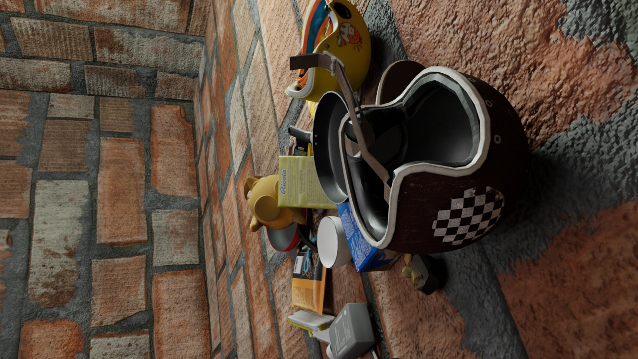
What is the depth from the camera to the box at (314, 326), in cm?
112.2
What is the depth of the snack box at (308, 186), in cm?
103.3
